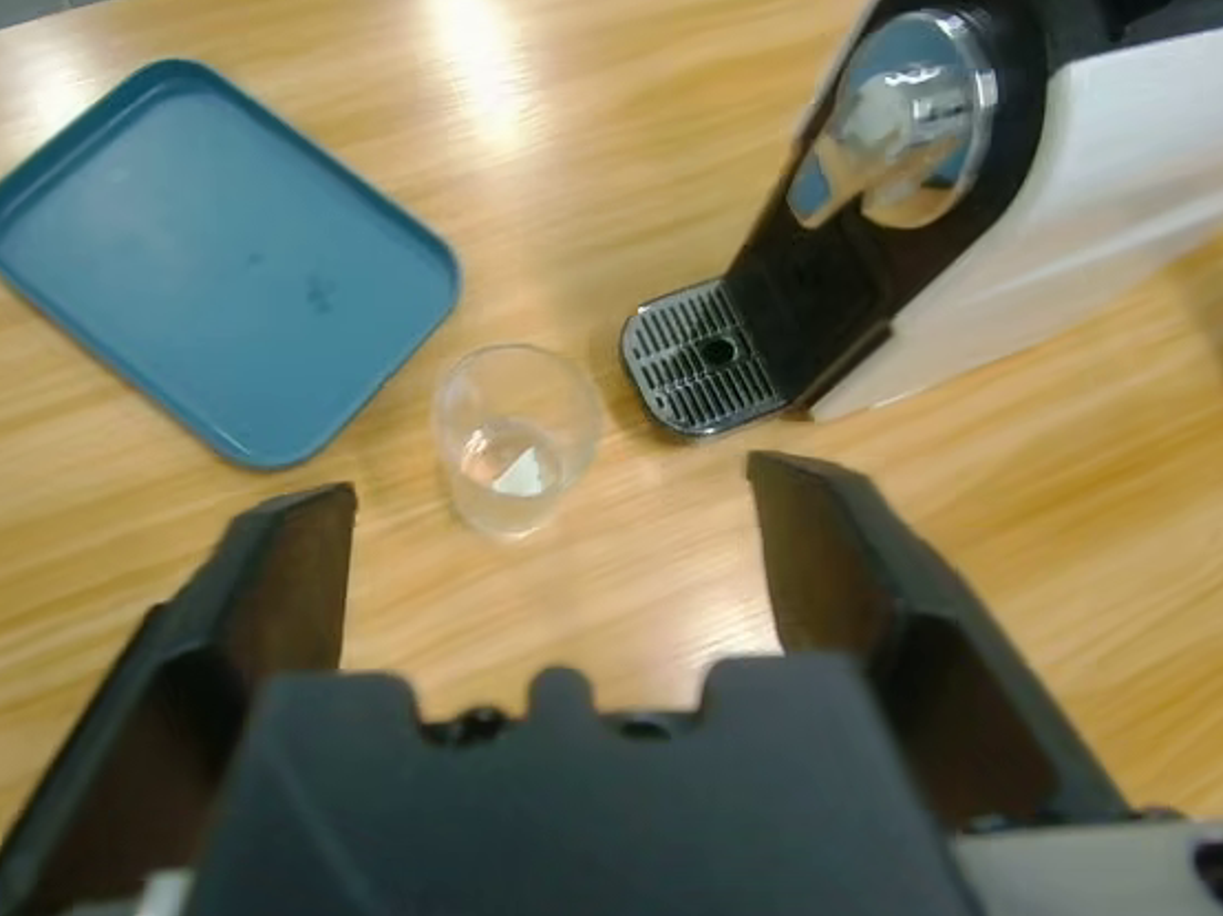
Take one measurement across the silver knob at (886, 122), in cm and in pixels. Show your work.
Real size ≈ 5.3 cm
Opposite edges: (835, 99), (979, 166)
Apparent size = √((979 − 835)² + (166 − 99)²) = 159 px
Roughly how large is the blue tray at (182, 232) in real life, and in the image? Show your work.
Real size ≈ 23.5 cm
Opposite edges: (60, 134), (377, 384)
Apparent size = √((377 − 60)² + (384 − 134)²) = 404 px
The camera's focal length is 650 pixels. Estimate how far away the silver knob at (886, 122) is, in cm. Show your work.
Depth = focal length × real size ÷ apparent size = 650 × 5.3 ÷ 159 = 21.7 cm
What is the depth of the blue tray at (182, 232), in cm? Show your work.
Depth = focal length × real size ÷ apparent size = 650 × 23.5 ÷ 404 = 37.8 cm
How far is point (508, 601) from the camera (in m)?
0.34
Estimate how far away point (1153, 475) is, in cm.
39.7
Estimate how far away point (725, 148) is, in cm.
42.1
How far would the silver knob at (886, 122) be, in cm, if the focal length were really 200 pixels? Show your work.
Depth = focal length × real size ÷ apparent size = 200 × 5.3 ÷ 159 = 6.7 cm
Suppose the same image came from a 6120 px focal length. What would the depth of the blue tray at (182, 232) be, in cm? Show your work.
Depth = focal length × real size ÷ apparent size = 6120 × 23.5 ÷ 404 = 356.0 cm
